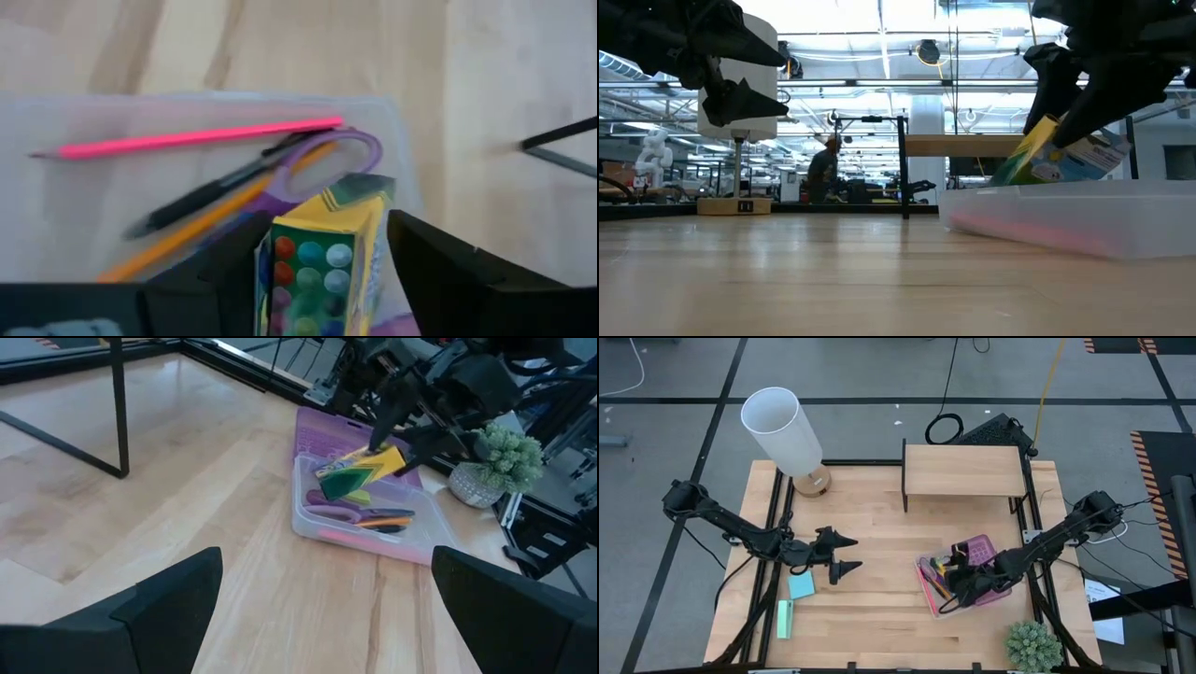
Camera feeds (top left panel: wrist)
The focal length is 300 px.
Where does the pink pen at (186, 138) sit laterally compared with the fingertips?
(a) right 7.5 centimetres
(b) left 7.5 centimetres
(b) left 7.5 centimetres

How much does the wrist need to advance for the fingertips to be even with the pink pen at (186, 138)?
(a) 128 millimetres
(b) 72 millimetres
(b) 72 millimetres

